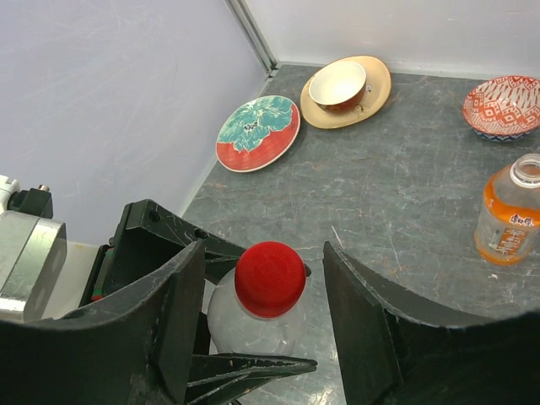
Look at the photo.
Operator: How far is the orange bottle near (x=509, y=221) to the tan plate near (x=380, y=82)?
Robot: 0.432 m
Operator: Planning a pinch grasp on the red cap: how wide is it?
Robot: 0.029 m
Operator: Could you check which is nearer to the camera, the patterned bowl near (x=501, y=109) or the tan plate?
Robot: The patterned bowl
